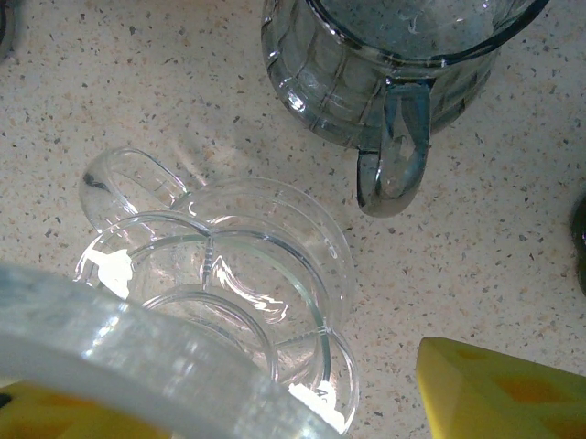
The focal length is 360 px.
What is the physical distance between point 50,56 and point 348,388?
0.251 metres

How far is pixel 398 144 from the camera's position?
4.37 inches

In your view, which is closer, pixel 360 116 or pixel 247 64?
pixel 360 116

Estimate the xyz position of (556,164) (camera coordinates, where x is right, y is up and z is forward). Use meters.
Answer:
(0.139, 0.031, 0.188)

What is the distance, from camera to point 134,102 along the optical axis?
0.196 meters

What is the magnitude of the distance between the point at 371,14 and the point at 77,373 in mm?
196

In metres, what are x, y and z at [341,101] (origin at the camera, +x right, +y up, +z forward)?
(0.019, 0.049, 0.143)

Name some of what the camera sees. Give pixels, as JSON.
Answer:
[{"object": "dripper", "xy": [221, 275]}, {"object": "smoky glass pitcher", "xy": [394, 64]}]

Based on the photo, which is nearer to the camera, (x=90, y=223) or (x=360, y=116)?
(x=360, y=116)

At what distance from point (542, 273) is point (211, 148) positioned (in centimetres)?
19.5

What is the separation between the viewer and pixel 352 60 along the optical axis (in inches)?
4.41

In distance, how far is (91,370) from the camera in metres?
0.073

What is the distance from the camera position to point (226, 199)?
19.8 centimetres

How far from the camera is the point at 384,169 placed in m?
0.114

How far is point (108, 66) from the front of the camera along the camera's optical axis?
0.194 meters

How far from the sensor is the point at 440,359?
0.079m

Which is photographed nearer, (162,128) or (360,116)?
(360,116)

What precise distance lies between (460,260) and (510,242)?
2.9cm
